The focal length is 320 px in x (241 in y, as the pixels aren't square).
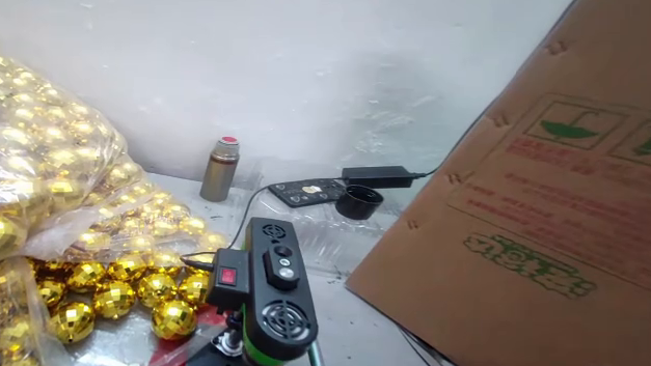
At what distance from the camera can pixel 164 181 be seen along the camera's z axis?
0.743 metres

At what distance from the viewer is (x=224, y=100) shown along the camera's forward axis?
2.247ft

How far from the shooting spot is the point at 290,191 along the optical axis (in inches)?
23.59

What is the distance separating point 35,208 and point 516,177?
519 mm

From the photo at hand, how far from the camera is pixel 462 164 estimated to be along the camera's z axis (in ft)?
1.542

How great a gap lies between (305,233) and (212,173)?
254mm

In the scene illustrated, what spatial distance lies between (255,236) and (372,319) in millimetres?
343

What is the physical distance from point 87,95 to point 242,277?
70.3 centimetres

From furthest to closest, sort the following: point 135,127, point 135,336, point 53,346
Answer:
1. point 135,127
2. point 135,336
3. point 53,346

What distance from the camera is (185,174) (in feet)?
2.560

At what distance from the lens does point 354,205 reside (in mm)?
581

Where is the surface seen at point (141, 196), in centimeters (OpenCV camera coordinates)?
(-32.0, 3.9, 52.0)

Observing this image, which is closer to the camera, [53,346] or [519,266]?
[53,346]

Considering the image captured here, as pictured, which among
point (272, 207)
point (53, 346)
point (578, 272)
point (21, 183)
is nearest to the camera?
point (21, 183)

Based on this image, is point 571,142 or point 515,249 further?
point 515,249

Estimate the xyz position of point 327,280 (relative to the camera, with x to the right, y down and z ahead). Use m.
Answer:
(-0.005, 0.222, 0.616)

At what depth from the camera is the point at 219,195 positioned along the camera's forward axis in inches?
28.12

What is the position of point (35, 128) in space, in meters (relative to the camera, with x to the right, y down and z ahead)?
(-0.393, -0.098, 0.345)

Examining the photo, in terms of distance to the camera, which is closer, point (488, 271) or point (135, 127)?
point (488, 271)

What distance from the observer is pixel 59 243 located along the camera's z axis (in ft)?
0.961

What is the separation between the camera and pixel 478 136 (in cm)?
45.1

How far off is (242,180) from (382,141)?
35.2cm

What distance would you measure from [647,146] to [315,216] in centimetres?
35.7
